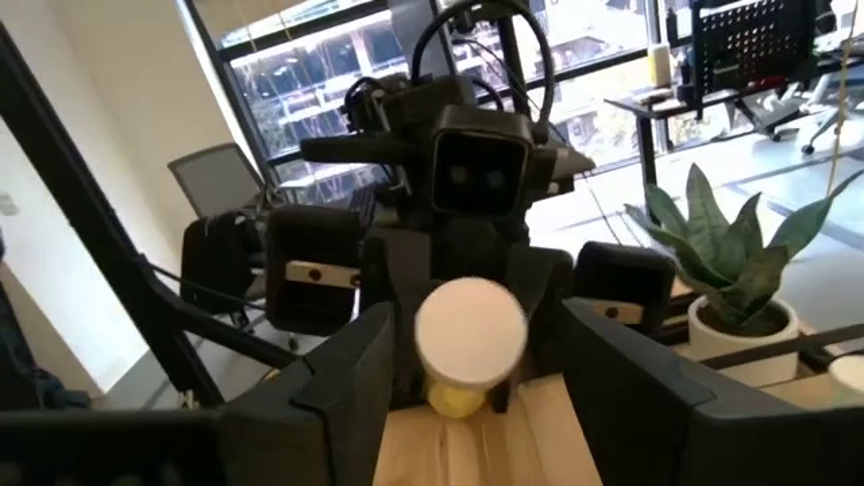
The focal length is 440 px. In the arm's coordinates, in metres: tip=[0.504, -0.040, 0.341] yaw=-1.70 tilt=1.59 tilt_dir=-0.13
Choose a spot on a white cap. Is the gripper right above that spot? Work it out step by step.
White cap: pixel (469, 321)
Where the gripper would land: (482, 317)
Gap right in the image: about -0.004 m
Gap up in the image: about -0.002 m
Image right, in the arm's axes = (cos(yaw), sin(yaw)) = (cos(-1.70), sin(-1.70)) = (-0.129, -0.992)
Image up, in the arm's axes = (-sin(yaw), cos(yaw)) = (0.992, -0.129)
Move = gap right * image right + gap up * image up = -0.004 * (-0.129, -0.992) + (-0.002) * (0.992, -0.129) = (-0.001, 0.004) m
New position = tip + move = (0.504, -0.040) + (-0.001, 0.004) = (0.503, -0.036) m
Distance to move = sqrt((-0.001)^2 + 0.004^2) = 0.004 m
Lined up (within 0.02 m)? 0.004 < 0.02, so yes
